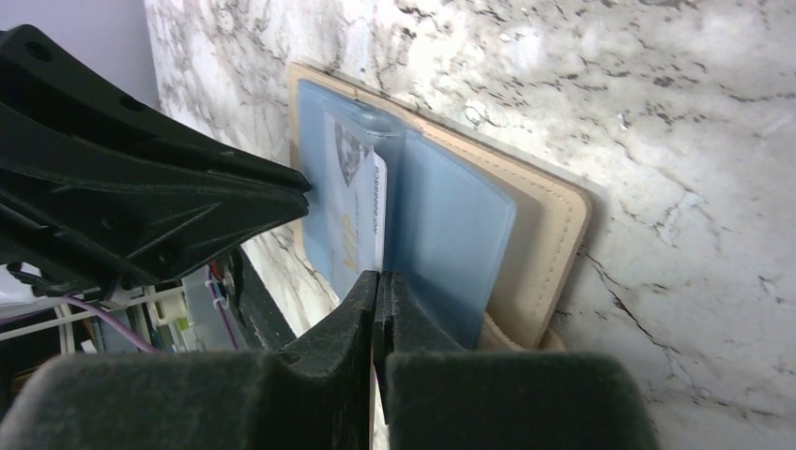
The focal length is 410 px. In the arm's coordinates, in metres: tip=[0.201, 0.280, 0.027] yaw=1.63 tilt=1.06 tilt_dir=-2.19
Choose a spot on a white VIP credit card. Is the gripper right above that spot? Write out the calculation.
White VIP credit card: pixel (355, 187)
Spot straight below the gripper: (417, 267)
Error right in the picture ≈ -0.016 m
Error up in the picture ≈ 0.031 m
Picture right, in the arm's axes = (cos(yaw), sin(yaw)) = (cos(1.63), sin(1.63)) = (-0.059, 0.998)
Picture up, in the arm's axes = (-sin(yaw), cos(yaw)) = (-0.998, -0.059)
Move = error right · picture right + error up · picture up = -0.016 · (-0.059, 0.998) + 0.031 · (-0.998, -0.059) = (-0.030, -0.018) m
Target = tip + move = (0.201, 0.280) + (-0.030, -0.018) = (0.171, 0.262) m
Distance to move = √((-0.030)² + (-0.018)²) = 0.035 m
Lined up (within 0.02 m)? 0.035 ≥ 0.02, so no
